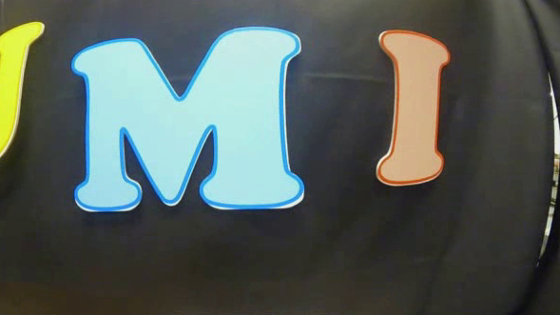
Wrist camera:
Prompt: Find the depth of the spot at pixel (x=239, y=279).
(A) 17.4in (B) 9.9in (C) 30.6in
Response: (A) 17.4in

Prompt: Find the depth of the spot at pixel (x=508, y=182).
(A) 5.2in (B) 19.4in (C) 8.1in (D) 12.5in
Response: (B) 19.4in

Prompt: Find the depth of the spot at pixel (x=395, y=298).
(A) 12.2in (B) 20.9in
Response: (B) 20.9in

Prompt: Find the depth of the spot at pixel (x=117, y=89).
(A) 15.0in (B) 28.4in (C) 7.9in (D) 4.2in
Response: (A) 15.0in

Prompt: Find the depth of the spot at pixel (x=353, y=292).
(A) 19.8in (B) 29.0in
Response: (A) 19.8in

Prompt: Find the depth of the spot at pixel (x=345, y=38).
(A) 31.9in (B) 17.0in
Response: (B) 17.0in

